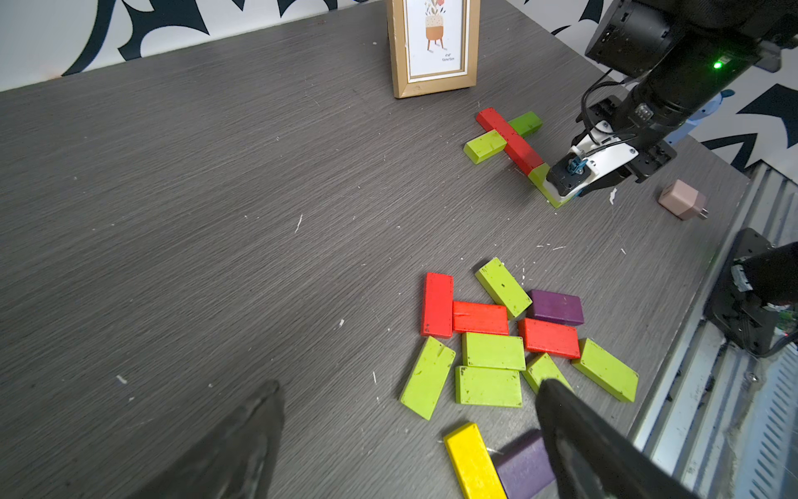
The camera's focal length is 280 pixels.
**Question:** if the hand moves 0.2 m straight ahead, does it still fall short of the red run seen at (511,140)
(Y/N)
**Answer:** Y

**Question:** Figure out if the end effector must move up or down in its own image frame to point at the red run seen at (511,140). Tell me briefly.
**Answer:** Up, in the image.

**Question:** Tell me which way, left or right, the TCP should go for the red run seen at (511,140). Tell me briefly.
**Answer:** Right for the red run seen at (511,140).

